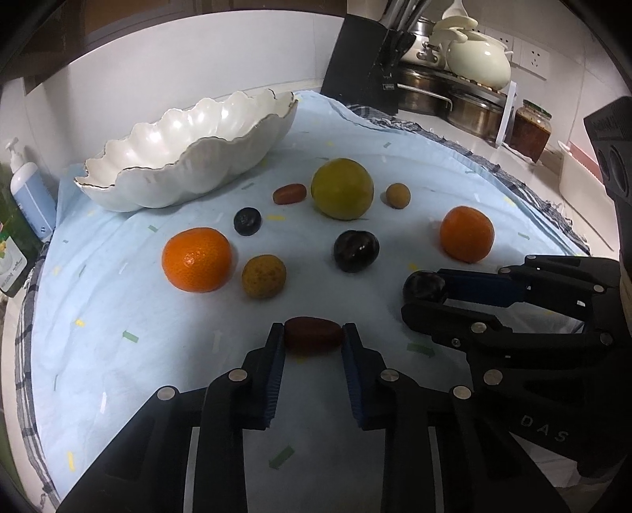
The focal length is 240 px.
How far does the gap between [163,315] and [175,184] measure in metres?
0.106

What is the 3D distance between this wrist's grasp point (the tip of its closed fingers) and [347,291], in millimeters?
34

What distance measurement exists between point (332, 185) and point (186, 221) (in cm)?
13.3

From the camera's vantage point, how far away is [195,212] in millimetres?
203

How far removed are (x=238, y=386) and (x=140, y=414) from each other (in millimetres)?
36

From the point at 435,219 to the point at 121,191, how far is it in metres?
0.271

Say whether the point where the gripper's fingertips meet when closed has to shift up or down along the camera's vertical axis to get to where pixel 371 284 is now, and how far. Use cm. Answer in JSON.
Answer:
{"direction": "up", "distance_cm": 2.5}

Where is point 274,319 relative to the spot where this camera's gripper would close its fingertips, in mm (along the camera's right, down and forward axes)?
(-22, -6, 6)

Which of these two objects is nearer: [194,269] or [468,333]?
[468,333]

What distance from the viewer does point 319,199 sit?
174mm

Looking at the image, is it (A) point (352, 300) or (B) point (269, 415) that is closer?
(B) point (269, 415)

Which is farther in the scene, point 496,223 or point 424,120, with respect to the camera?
point 424,120

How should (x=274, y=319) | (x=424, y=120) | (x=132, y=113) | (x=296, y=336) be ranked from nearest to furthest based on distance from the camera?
(x=296, y=336), (x=274, y=319), (x=132, y=113), (x=424, y=120)

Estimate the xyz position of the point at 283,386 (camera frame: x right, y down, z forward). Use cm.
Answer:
(-1.5, 5.9, 11.2)

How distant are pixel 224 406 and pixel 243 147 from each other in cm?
18.8

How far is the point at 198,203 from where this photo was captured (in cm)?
21.3

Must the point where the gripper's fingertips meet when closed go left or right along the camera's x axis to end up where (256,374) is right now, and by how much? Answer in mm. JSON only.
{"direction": "left", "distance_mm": 21}

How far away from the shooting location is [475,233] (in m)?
0.143

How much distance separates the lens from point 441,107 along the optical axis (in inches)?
17.93

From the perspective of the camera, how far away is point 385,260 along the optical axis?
0.532 feet

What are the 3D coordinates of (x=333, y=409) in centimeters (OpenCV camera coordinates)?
(1.0, 6.8, 10.3)

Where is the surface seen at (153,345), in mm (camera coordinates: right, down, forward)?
(-99, 47, 121)

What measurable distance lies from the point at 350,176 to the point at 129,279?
19.0cm

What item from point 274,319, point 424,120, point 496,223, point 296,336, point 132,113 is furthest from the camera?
point 424,120

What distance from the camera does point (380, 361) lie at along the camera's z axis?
0.089 m

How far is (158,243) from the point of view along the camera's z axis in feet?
0.588

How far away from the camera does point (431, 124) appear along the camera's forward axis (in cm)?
42.2
